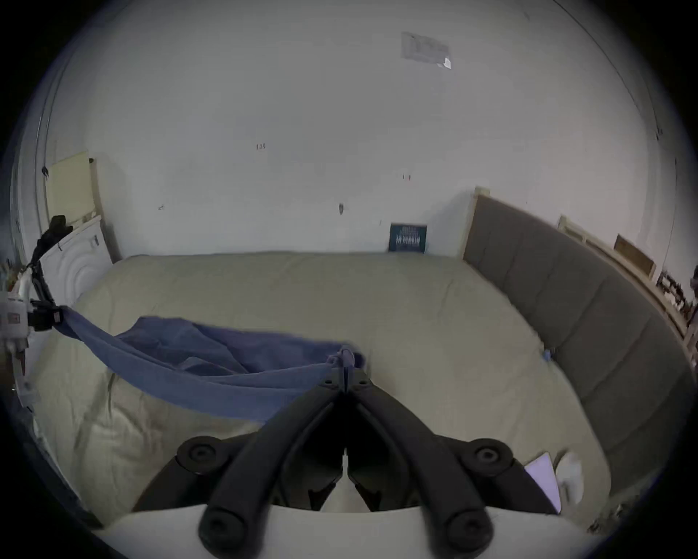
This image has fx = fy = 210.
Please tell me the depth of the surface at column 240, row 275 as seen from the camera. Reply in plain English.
The surface at column 240, row 275 is at a depth of 641 mm.

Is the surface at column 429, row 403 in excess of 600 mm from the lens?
no

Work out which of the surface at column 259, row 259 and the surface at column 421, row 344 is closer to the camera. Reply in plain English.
Weighing the surface at column 259, row 259 against the surface at column 421, row 344 for camera distance, the nearer is the surface at column 421, row 344.

